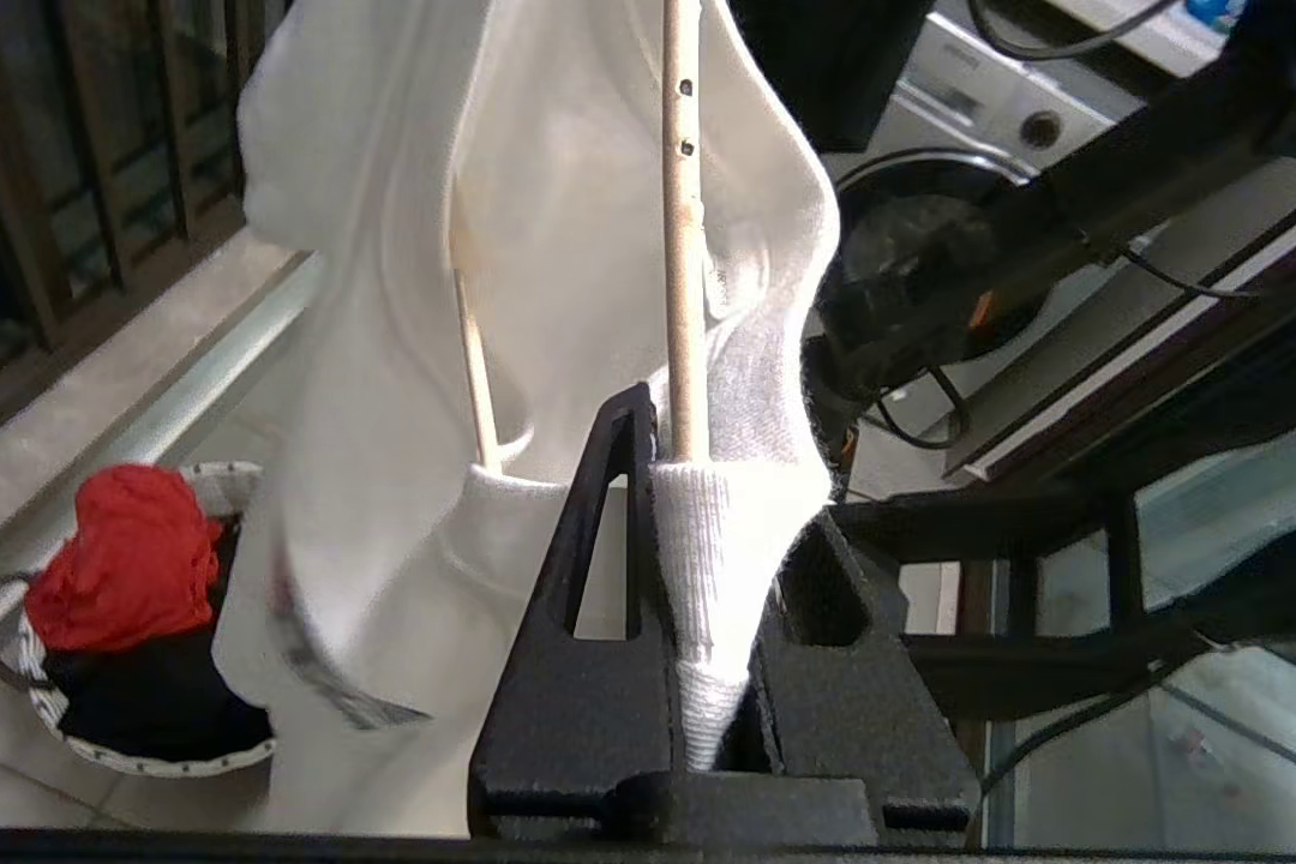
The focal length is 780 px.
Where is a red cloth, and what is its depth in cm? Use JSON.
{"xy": [117, 595], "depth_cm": 81.2}
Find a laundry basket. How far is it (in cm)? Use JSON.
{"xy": [223, 481], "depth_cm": 92.3}
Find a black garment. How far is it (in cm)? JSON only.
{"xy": [155, 709], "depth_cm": 80.0}
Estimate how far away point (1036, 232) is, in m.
0.493
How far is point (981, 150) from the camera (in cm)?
115.2
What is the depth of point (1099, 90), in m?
1.096
